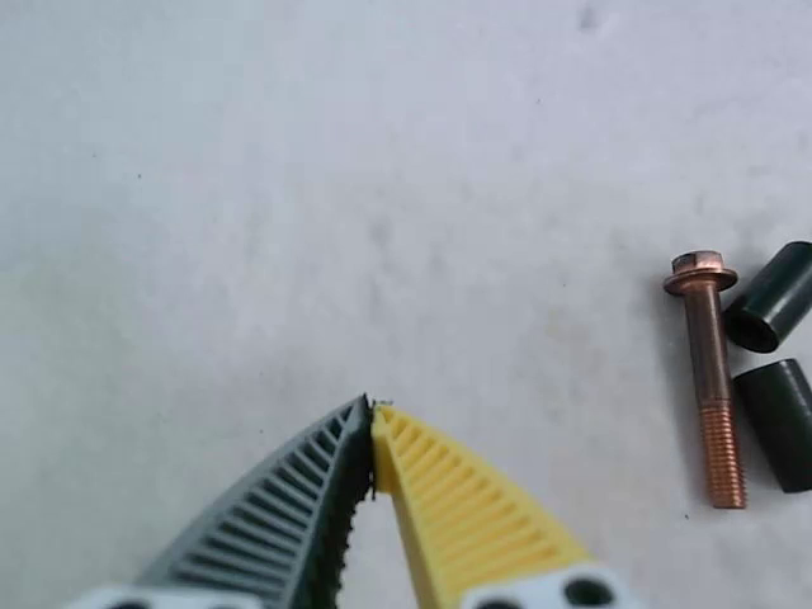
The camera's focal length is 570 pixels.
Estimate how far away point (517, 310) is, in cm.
18.4
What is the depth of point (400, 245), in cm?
19.5
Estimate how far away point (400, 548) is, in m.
0.158
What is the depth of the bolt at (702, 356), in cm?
16.5
